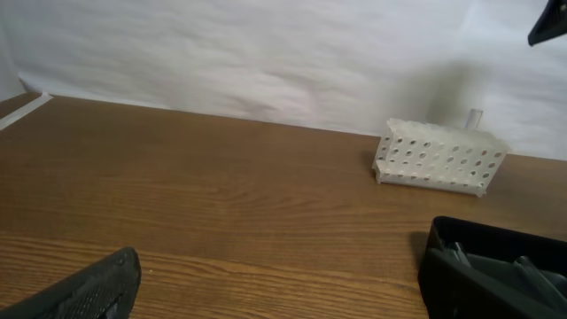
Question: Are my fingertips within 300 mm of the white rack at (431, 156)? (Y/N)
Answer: N

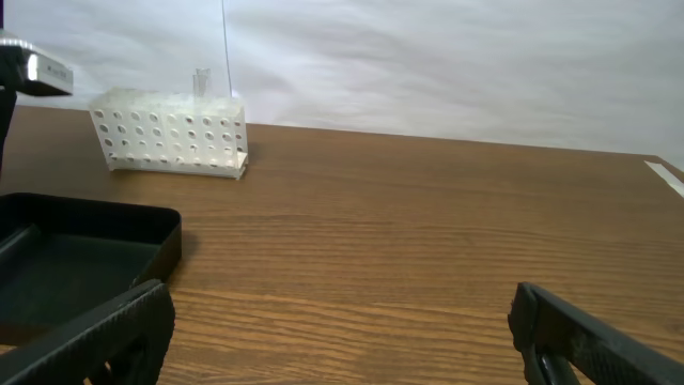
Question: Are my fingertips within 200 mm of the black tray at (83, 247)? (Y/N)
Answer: N

